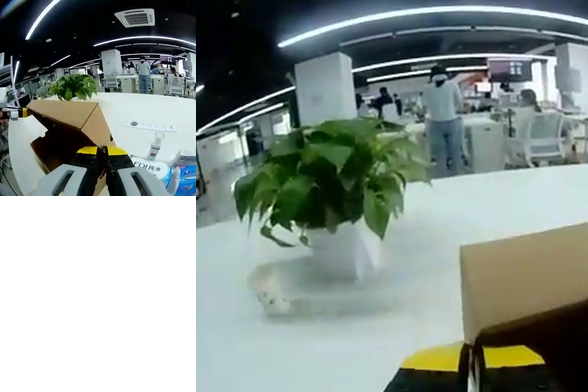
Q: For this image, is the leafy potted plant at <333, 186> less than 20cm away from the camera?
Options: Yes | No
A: No
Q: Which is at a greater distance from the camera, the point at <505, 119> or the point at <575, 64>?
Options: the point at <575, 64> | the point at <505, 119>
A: the point at <575, 64>
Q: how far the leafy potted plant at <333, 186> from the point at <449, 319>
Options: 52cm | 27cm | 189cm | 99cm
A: 27cm
